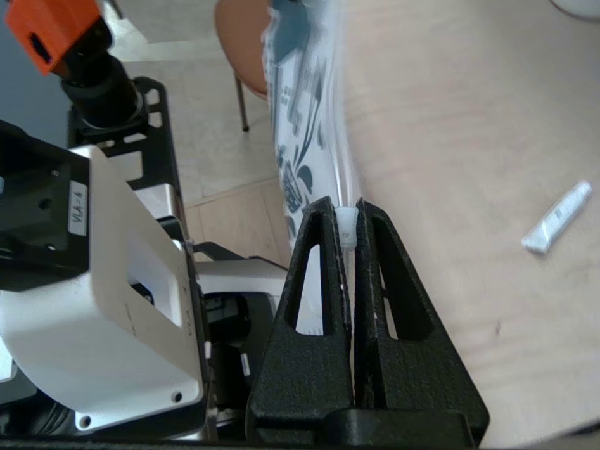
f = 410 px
> Estimate how far from the lens the spot at pixel 202,248 is.
97.0 cm
> Is the spot at pixel 114,327 nearer the camera than the spot at pixel 104,47, or is it the reverse?
the spot at pixel 114,327
> What's the as-the-crow-flies distance from the spot at pixel 114,327 to the spot at pixel 203,285?
62.4 cm
> Guess how far the spot at pixel 203,285 is from the lens.
88.8 cm
> In this photo, does the spot at pixel 165,337 lie less than 30 cm from the point the shot was taken from? Reply YES or NO.
NO
